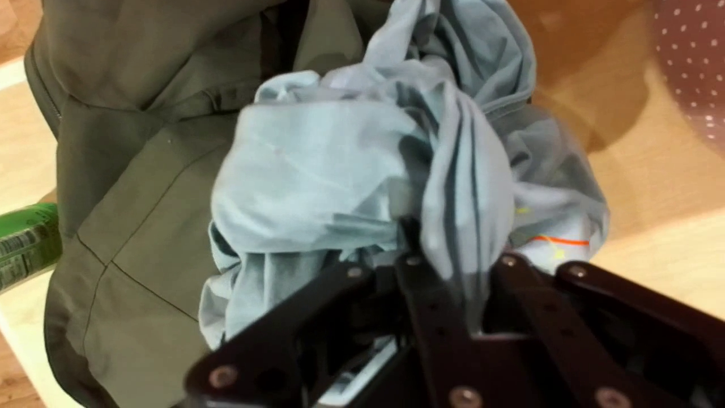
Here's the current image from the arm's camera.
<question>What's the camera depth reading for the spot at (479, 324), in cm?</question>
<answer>Its depth is about 12.6 cm.</answer>
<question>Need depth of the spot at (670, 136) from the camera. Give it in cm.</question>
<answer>It's about 38.4 cm away.</answer>
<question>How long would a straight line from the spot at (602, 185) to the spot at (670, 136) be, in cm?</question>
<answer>approx 7.2 cm</answer>
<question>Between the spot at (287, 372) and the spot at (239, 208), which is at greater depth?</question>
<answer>the spot at (239, 208)</answer>
